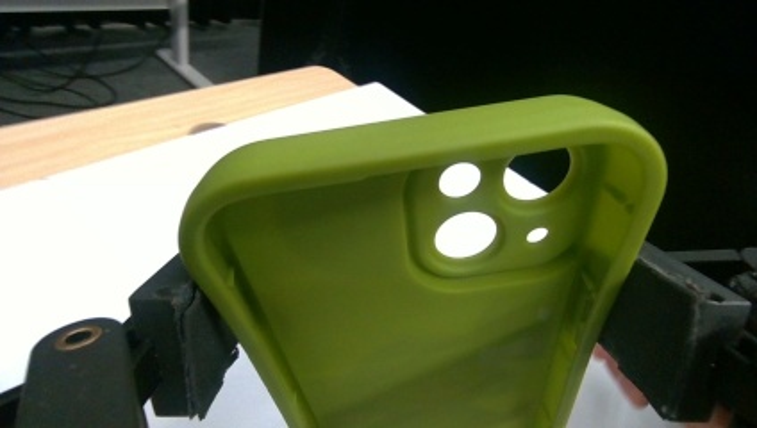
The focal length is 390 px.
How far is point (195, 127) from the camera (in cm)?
38.4
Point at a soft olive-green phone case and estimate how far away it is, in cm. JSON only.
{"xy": [429, 295], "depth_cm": 8.0}
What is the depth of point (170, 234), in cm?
26.6
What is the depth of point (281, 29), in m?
1.442
